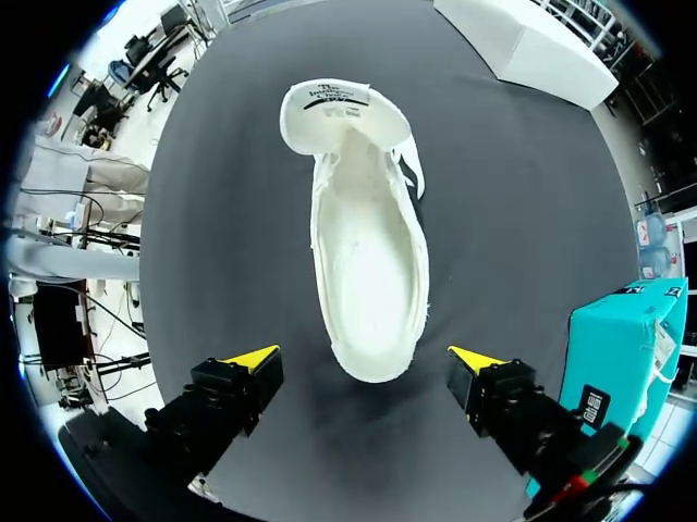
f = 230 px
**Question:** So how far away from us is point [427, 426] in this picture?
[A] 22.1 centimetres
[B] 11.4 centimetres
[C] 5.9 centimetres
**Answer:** [A]

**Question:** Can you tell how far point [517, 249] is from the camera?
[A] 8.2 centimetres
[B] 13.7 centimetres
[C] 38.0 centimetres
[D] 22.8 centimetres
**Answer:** [D]

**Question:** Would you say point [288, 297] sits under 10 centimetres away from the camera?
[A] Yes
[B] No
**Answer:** [B]

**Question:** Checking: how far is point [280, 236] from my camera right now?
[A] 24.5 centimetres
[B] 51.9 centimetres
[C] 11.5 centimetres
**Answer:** [A]

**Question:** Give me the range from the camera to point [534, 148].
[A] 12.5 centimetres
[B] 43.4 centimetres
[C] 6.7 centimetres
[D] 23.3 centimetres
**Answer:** [D]

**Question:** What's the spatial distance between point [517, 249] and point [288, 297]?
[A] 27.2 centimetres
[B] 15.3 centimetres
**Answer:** [A]

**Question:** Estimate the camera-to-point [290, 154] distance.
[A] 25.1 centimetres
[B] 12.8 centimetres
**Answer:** [A]

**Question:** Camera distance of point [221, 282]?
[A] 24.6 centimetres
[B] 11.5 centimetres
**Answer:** [A]

